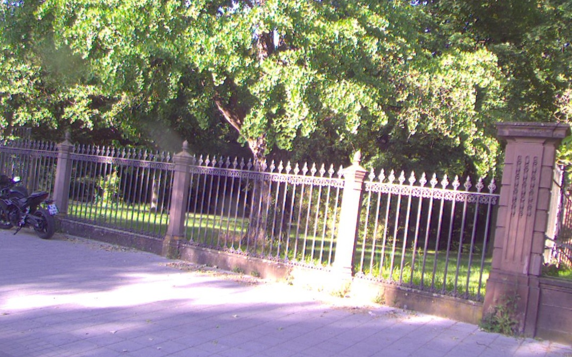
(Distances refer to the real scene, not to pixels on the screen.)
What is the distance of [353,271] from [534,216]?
109 inches

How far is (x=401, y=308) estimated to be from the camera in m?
7.75

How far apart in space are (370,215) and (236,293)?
2.38 meters

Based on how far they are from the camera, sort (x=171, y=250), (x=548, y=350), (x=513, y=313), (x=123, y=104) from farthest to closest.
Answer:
(x=123, y=104) > (x=171, y=250) > (x=513, y=313) > (x=548, y=350)

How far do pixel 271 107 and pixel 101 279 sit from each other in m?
4.20

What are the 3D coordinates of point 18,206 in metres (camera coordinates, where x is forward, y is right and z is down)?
(11.06, -5.58, 0.57)

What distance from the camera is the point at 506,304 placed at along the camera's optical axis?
22.5 feet

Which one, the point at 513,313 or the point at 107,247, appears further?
the point at 107,247

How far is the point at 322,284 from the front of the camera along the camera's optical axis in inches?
335

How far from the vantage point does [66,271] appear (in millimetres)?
8198

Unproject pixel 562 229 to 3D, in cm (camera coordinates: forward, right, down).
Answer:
(1358, 719, 130)

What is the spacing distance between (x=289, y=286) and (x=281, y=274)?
0.29 m

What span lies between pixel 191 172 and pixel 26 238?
3.83 meters

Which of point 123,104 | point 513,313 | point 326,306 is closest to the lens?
point 513,313

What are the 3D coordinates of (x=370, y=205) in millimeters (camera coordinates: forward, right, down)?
(8366, 1352, 424)

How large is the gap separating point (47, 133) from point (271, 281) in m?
32.3

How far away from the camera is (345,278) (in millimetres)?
8191

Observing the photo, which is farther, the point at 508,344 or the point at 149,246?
the point at 149,246

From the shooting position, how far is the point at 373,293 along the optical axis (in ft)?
26.4

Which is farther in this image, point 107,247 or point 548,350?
point 107,247

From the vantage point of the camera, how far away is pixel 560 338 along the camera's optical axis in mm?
6642

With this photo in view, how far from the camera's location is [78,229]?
1178 centimetres

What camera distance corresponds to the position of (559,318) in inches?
263
